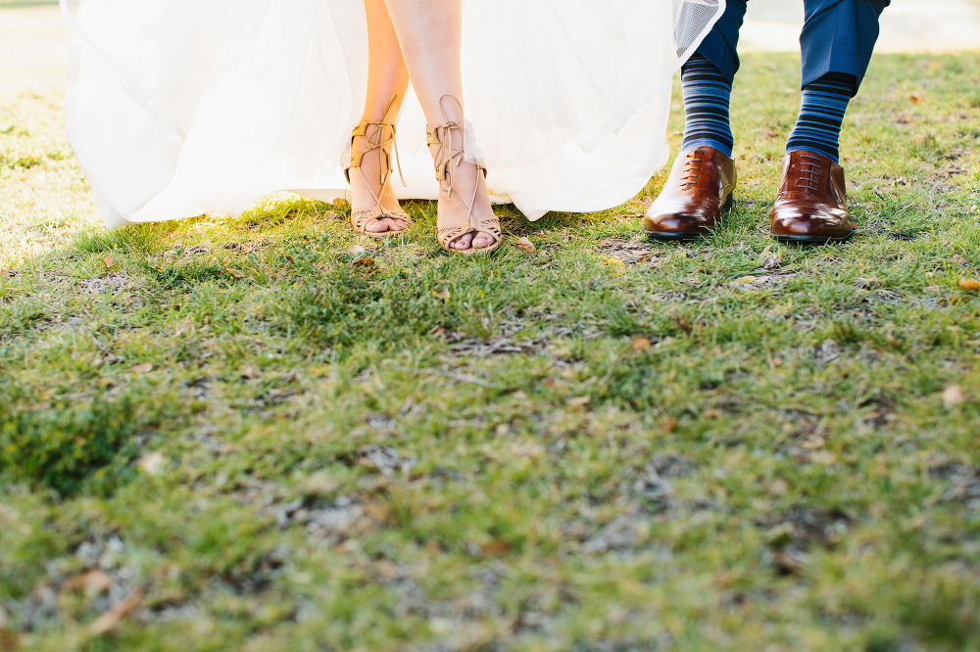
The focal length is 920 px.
Measured from the camera, the brown leather oxford shoe at column 692, row 196 is 114.0 cm away.
The Euclidean distance from the striped sock at column 706, row 106 to the spot at column 927, row 554 measures 69.8 cm.
In the real scene, the spot at column 759, row 450 and the brown leather oxford shoe at column 692, row 196 are separated by 45.8 cm, point to point.
The striped sock at column 706, row 106 lies at roughly 119.9 cm from the camera.
When the spot at column 403, row 500 and the spot at column 617, row 84 are compared by distance to the camera, the closer is the spot at column 403, row 500.
Looking through the camera, the spot at column 759, row 450 is about 76.8 cm away.
